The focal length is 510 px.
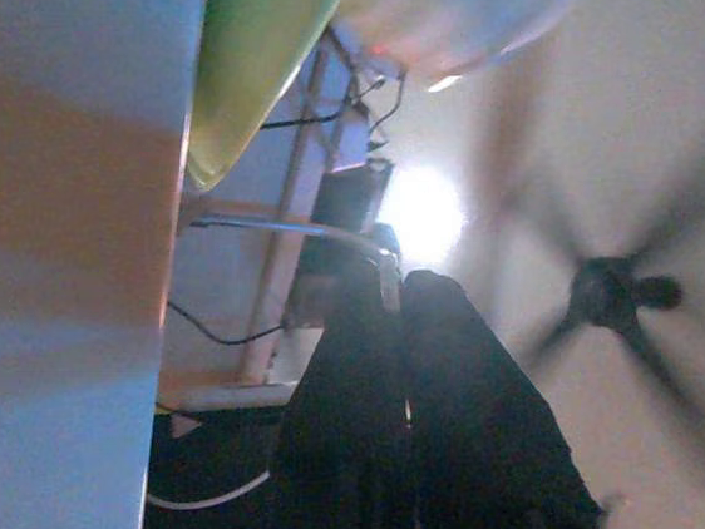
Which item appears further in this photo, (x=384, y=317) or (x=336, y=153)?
(x=336, y=153)

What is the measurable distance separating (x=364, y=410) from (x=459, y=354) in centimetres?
1.6

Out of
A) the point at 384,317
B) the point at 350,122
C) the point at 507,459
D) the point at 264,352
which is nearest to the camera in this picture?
the point at 507,459

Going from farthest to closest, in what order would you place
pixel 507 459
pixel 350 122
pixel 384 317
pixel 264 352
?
1. pixel 264 352
2. pixel 350 122
3. pixel 384 317
4. pixel 507 459

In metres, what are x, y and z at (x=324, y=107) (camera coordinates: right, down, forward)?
(-0.038, -0.208, 0.663)

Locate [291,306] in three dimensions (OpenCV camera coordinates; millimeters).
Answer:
(-103, 71, 844)

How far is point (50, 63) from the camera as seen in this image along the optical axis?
6.5cm

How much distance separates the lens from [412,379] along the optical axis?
0.235 feet

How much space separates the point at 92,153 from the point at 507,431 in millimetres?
70

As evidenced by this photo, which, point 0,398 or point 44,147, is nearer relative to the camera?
point 44,147

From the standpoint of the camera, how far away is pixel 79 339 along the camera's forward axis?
9.1 cm

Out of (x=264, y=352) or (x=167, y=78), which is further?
(x=264, y=352)

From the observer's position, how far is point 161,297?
0.096 metres

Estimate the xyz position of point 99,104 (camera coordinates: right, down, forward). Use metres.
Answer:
(-0.037, -0.023, 0.072)

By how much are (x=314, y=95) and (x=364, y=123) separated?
7.8 centimetres

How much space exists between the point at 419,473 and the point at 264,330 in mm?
812

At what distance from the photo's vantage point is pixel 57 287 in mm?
84

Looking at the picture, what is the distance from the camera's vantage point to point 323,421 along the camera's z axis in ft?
0.209

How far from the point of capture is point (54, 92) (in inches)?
2.66

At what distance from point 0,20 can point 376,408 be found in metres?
0.067

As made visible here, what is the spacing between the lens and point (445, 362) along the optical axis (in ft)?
0.230

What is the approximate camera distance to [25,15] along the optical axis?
6.1cm
